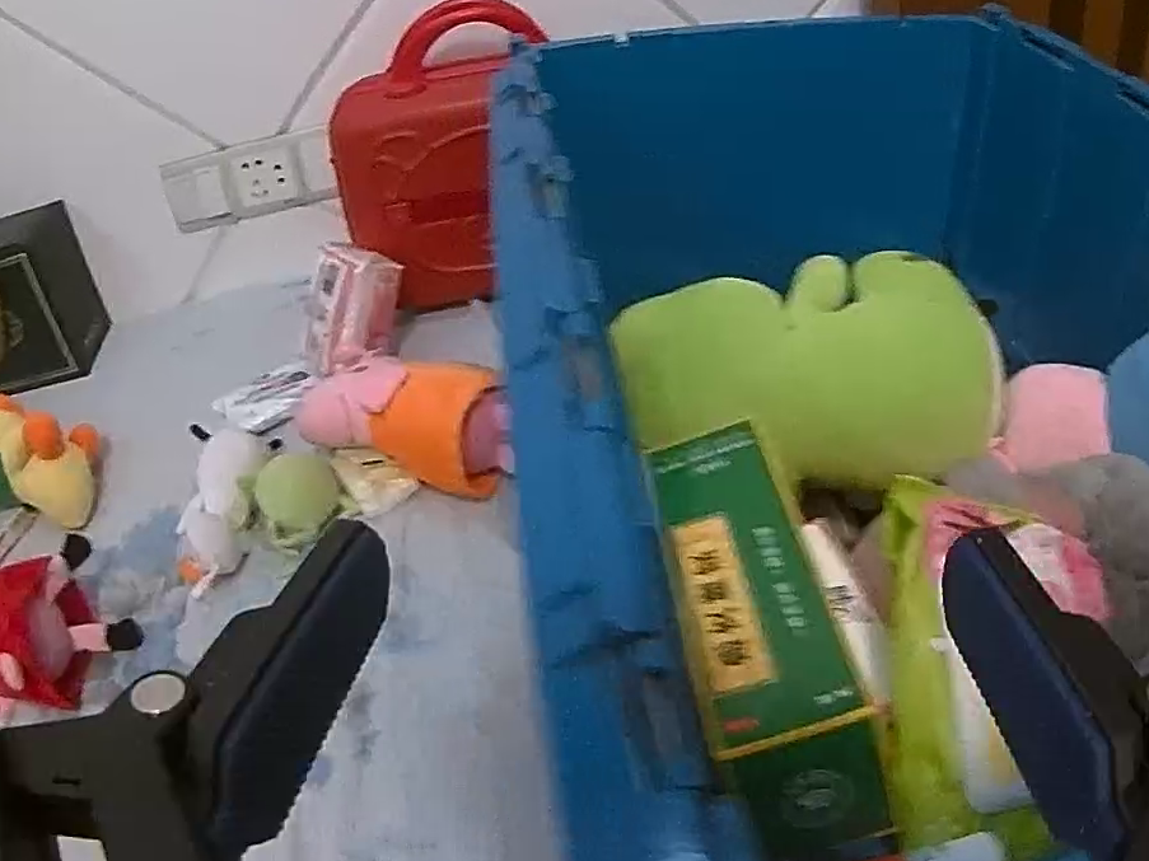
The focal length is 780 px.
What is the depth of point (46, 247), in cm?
66.3
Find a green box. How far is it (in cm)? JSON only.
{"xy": [766, 630], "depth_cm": 25.3}
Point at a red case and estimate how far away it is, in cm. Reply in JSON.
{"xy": [410, 185], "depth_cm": 69.3}
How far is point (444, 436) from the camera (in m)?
0.528
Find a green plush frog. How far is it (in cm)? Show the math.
Position in the image: (830, 350)
Edges: (790, 277), (833, 486)
Size in the image = √((833 − 790)² + (486 − 277)²) = 213 px
True size ≈ 11.3 cm
Distance = focal length × true size ÷ size in the image = 780 × 11.3 ÷ 213 = 41.4 cm
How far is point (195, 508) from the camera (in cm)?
52.0
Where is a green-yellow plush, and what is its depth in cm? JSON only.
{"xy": [15, 458], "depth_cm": 49.7}
